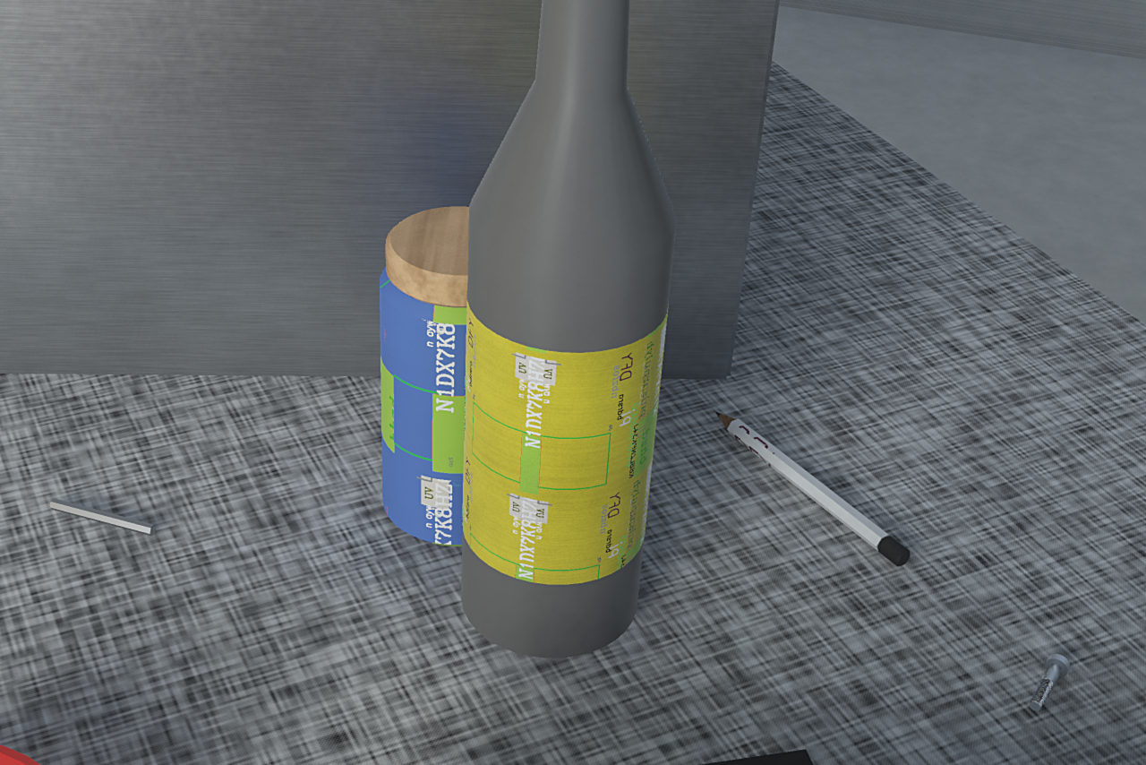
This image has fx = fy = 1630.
Could you tell me how far apart the bolt at (1054,672) and the spot at (576,642) really are?
[A] 0.196 m [B] 0.075 m [C] 0.121 m
A
Could you tell me how far apart the spot at (226,236) and the pencil at (817,491) really are?
[A] 0.305 m [B] 0.191 m
A
Could you tell me how far apart the spot at (475,625) and the spot at (21,348) really are?
[A] 0.290 m [B] 0.198 m
A
Could you tell me how far apart the spot at (1011,96) and the spot at (312,230) really are?
[A] 2.649 m [B] 1.484 m [C] 4.729 m
A
Estimate how far from the lens the spot at (226,236) is.
[A] 0.778 m [B] 5.978 m [C] 1.535 m [D] 3.029 m
A
Camera-to-spot at (475,625) range?
[A] 0.678 m [B] 1.038 m
A
Tell me the distance from the viewpoint to the pencil at (817,491).
[A] 0.758 m [B] 1.288 m
A
